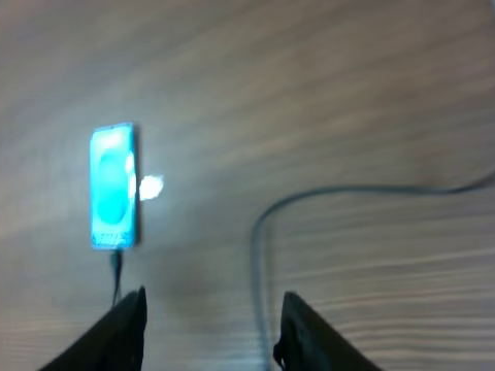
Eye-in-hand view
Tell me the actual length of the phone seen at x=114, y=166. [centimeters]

15.0 cm end to end.

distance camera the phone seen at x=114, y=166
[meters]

Close to 0.409 m.

